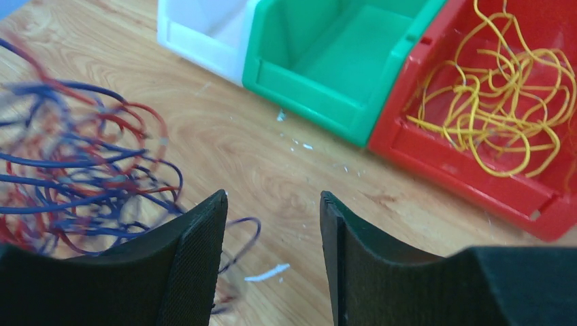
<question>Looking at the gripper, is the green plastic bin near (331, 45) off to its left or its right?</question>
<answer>From what I can see, right.</answer>
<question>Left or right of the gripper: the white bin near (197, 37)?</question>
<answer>The white bin near (197, 37)? left.</answer>
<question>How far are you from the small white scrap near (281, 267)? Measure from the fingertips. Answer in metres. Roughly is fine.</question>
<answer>About 0.08 metres.</answer>
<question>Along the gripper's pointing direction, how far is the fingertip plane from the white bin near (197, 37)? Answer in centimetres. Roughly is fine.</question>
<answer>About 18 centimetres along the axis.</answer>
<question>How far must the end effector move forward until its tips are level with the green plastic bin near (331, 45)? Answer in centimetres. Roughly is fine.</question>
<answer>The green plastic bin near (331, 45): 20 centimetres.</answer>
